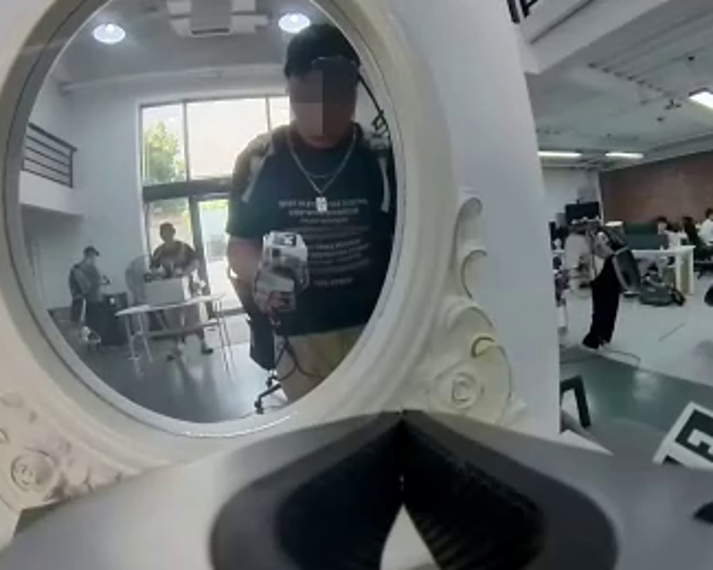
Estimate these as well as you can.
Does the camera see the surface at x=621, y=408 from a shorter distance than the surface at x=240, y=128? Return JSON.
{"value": false}
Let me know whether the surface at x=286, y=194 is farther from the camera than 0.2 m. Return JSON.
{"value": true}
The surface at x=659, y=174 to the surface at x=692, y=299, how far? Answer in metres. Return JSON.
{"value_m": 2.223}
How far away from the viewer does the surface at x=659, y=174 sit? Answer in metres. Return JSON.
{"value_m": 3.993}
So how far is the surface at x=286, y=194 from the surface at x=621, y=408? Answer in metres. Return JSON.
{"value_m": 2.603}
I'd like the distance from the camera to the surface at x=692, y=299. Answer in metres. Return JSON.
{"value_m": 3.338}
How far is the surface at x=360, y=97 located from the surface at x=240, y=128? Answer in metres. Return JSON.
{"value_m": 0.144}
